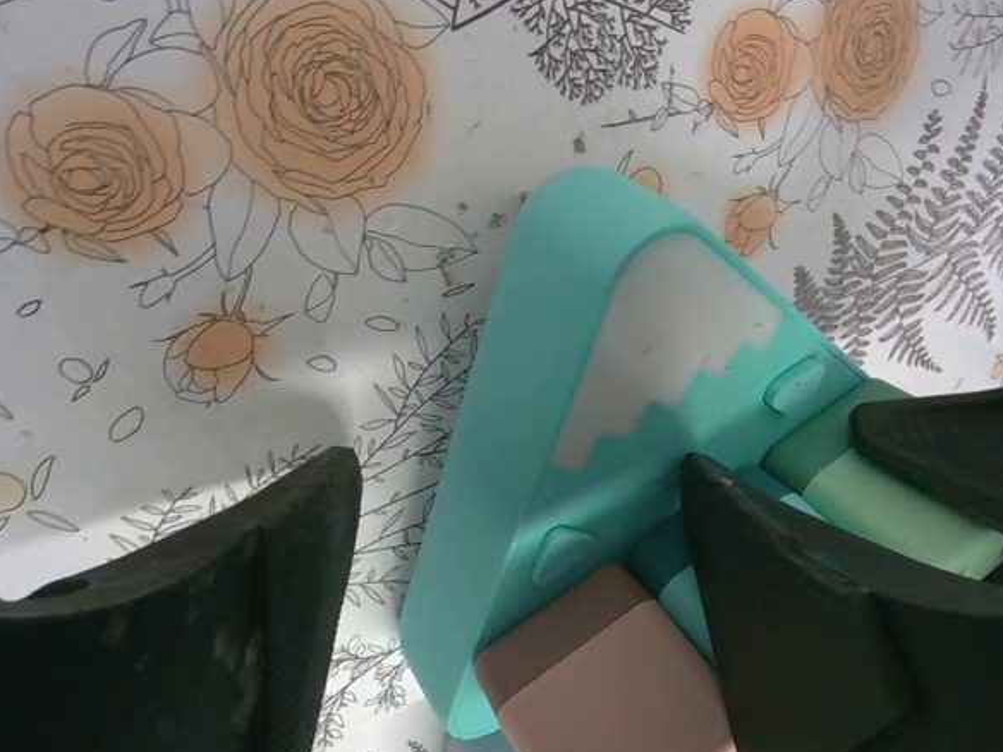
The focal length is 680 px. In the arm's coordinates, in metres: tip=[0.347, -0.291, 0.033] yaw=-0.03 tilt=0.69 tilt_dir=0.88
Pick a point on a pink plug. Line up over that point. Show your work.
Pink plug: pixel (613, 687)
Going straight down, the gripper lands at: (517, 463)
Offset right in the picture ≈ 0.003 m
Offset up in the picture ≈ -0.034 m
Picture right, in the arm's axes = (cos(yaw), sin(yaw)) = (cos(-0.03), sin(-0.03)) = (1.000, -0.030)
Picture up, in the arm's axes = (-sin(yaw), cos(yaw)) = (0.030, 1.000)
Move = offset right * picture right + offset up * picture up = 0.003 * (1.000, -0.030) + (-0.034) * (0.030, 1.000) = (0.002, -0.034) m
New position = tip + move = (0.347, -0.291) + (0.002, -0.034) = (0.349, -0.325) m
Distance to move = sqrt(0.002^2 + (-0.034)^2) = 0.034 m
Lined up before the move (within 0.02 m)? 0.034 >= 0.02, so no
